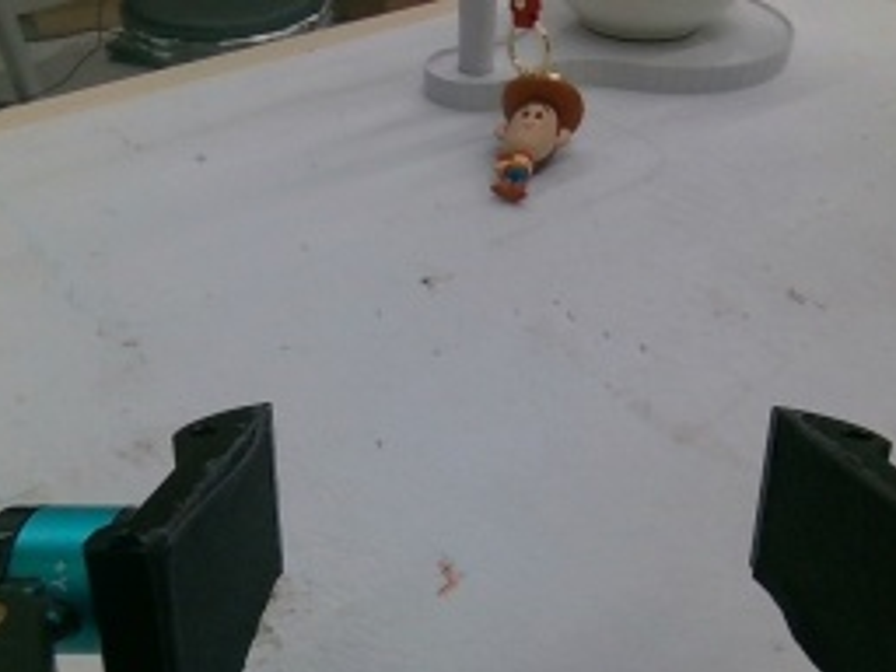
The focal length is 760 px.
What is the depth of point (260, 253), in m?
0.32
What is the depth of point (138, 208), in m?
0.34
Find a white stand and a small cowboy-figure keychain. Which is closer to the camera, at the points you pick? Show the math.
White stand: pixel (729, 57), depth ≈ 44.1 cm
Small cowboy-figure keychain: pixel (540, 96), depth ≈ 36.3 cm
Comparison: 36.3 < 44.1
Closer: small cowboy-figure keychain
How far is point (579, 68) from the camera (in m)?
0.43
